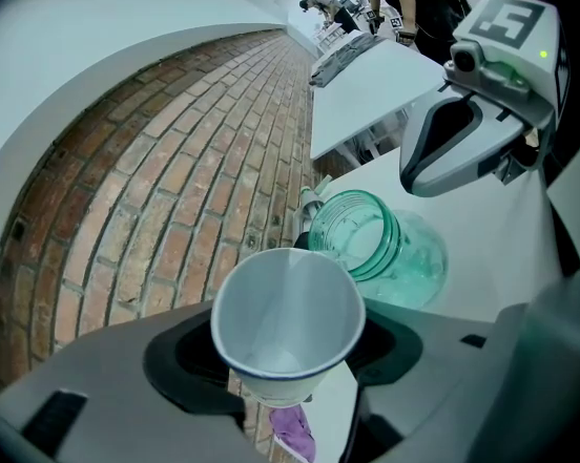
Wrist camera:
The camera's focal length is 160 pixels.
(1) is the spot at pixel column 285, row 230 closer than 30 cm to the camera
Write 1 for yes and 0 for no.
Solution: 0
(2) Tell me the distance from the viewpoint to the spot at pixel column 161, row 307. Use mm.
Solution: 233 mm
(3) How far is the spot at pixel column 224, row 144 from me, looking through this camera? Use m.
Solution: 0.408 m
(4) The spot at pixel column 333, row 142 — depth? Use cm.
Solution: 54.5 cm
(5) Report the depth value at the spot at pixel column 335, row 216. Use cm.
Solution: 13.1 cm
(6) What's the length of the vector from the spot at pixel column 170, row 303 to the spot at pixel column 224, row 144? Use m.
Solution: 0.433 m
